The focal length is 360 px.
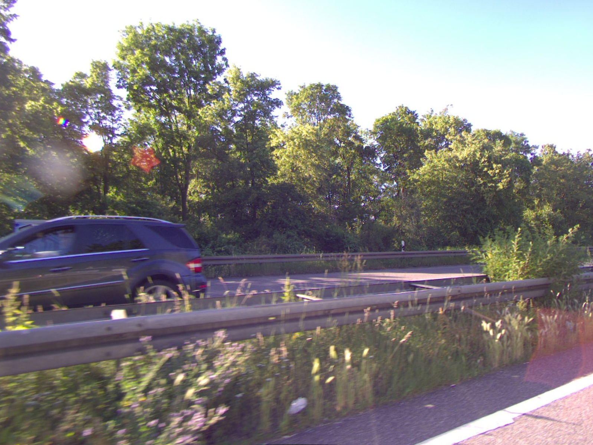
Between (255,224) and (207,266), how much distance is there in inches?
518

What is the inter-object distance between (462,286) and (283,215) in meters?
15.5

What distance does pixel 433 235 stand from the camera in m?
27.1

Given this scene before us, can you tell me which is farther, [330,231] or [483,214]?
[483,214]

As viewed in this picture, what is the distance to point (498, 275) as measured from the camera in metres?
6.26

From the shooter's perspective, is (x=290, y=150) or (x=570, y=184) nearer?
(x=290, y=150)

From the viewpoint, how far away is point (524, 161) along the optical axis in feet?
164

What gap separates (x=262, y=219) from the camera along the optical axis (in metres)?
19.3

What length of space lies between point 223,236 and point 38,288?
9.39ft

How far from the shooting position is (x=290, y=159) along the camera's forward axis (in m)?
31.0

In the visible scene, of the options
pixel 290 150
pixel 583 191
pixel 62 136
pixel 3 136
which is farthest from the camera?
pixel 583 191

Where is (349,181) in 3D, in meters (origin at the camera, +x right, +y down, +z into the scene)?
(8.92, -6.54, 61.14)

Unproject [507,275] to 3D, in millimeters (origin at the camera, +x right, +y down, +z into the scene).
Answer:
(3446, 835, 5922)

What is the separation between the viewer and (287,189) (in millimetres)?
19924

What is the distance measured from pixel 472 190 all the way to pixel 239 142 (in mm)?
17814

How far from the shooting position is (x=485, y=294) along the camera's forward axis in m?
5.16

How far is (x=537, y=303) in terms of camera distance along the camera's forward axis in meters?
5.22

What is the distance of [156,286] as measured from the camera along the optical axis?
19.8 feet

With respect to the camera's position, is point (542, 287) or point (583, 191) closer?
point (542, 287)

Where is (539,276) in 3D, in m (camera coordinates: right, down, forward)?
(4.04, 0.86, 6.02)

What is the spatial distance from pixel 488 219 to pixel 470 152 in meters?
5.09

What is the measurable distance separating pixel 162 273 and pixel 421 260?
15.4 metres

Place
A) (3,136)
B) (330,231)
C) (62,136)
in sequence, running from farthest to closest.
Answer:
(62,136), (330,231), (3,136)
